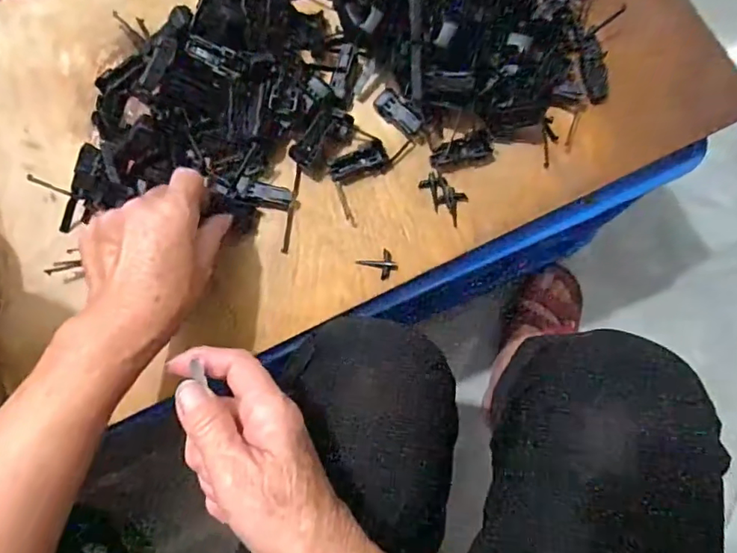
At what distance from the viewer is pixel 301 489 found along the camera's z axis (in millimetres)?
253

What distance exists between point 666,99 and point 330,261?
0.984 ft

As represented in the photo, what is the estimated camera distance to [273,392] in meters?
0.28

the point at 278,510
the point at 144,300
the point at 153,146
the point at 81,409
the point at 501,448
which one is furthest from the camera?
the point at 153,146

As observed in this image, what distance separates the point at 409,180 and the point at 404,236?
47 millimetres

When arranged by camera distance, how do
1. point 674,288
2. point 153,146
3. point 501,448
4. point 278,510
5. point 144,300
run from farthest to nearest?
point 674,288
point 153,146
point 501,448
point 144,300
point 278,510

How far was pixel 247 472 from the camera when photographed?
0.25 m

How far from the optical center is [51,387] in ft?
0.93

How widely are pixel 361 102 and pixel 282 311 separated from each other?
0.610 feet

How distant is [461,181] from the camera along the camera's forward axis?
1.387 ft

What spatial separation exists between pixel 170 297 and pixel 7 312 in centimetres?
19.7

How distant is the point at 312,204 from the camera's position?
0.43 m

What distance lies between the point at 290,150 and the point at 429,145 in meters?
0.11

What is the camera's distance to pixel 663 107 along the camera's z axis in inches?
16.54

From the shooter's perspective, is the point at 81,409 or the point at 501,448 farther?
the point at 501,448

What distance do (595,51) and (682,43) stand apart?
6.7 centimetres

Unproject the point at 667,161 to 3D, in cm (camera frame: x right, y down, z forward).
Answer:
(24.5, -9.4, 42.9)

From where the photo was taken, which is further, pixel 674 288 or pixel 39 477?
pixel 674 288

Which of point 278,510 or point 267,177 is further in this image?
point 267,177

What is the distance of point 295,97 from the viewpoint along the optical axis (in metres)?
0.41

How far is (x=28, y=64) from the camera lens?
1.518 ft

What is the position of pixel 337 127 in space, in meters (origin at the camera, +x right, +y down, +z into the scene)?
(-0.025, -0.121, 0.425)

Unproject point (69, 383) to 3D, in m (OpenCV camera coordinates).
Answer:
(-0.164, 0.059, 0.287)
